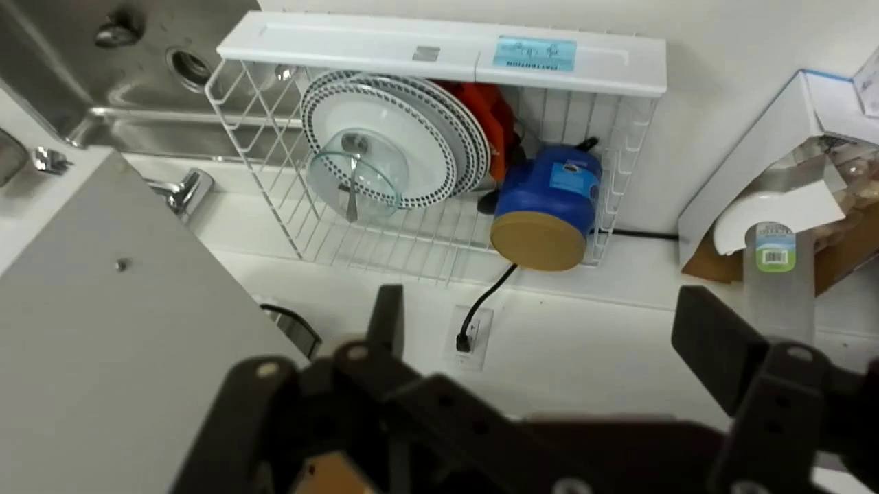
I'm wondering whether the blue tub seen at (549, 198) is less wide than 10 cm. Nope
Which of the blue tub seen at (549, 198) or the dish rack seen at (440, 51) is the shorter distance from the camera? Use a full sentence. Measured from the camera, the closer of the blue tub seen at (549, 198) and the dish rack seen at (440, 51) is the dish rack.
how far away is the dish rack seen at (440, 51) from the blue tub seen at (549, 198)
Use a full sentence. A straight line from the blue tub seen at (549, 198) to the dish rack seen at (440, 51) would be 267 mm long.
